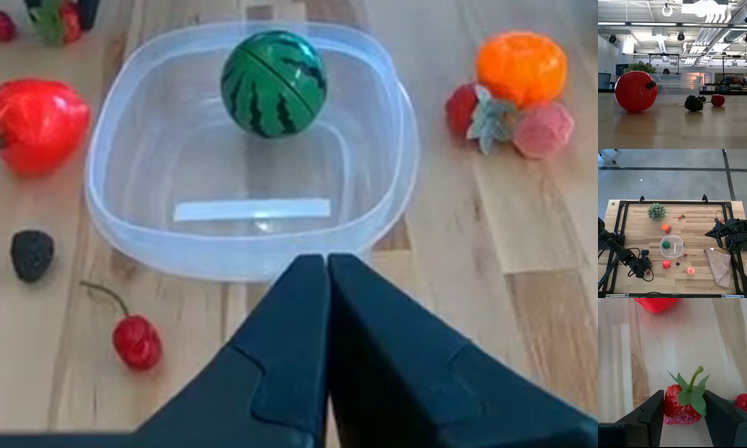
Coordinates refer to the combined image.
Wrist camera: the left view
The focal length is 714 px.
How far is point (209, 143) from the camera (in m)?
0.449
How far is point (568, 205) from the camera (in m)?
0.393
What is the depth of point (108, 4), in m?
0.569
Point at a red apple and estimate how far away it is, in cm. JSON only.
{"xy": [37, 121], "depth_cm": 41.7}
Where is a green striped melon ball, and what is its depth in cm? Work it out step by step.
Pixel: (273, 84)
Edge pixels: (275, 31), (275, 137)
Size in pixels = 137 - 31 = 106 px
Real size ≈ 5.9 cm
Depth = focal length * real size / size in pixels = 714 * 5.9 / 106 = 39.7 cm
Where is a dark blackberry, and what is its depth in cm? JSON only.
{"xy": [29, 253], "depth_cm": 38.1}
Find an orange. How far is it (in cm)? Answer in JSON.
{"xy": [516, 68], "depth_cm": 41.8}
